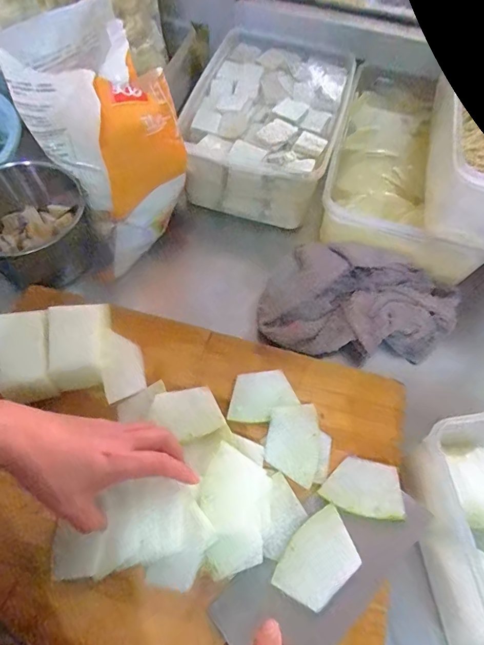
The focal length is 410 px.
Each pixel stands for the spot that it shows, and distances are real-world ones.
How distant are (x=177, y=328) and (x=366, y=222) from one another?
0.811 ft

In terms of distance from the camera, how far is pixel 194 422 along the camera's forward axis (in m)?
0.405

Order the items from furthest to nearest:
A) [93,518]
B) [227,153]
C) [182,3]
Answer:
[182,3] → [227,153] → [93,518]

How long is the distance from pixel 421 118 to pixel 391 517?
51.9 centimetres

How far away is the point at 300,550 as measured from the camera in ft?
1.141

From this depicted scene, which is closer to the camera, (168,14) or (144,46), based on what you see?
(144,46)

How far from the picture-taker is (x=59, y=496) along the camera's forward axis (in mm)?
295

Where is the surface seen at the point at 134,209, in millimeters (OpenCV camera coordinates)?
(-128, -133, 489)

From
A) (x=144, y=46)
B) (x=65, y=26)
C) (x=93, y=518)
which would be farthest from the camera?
(x=144, y=46)

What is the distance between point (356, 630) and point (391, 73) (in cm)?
65.0

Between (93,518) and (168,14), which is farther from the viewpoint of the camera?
(168,14)

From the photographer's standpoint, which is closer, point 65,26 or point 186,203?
point 65,26

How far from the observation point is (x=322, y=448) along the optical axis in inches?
15.84

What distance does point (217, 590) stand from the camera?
342mm

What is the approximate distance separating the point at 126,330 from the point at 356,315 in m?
0.255

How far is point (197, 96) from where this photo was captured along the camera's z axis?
20.94 inches

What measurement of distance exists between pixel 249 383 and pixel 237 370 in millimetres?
19

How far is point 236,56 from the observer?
570mm

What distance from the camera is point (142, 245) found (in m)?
0.525

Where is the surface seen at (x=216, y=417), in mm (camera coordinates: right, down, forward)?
(-25, 94, 406)

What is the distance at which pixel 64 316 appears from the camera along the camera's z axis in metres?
0.400

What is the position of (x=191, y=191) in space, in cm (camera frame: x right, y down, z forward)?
(-6.8, -17.5, 55.3)

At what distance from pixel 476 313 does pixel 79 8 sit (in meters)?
0.578
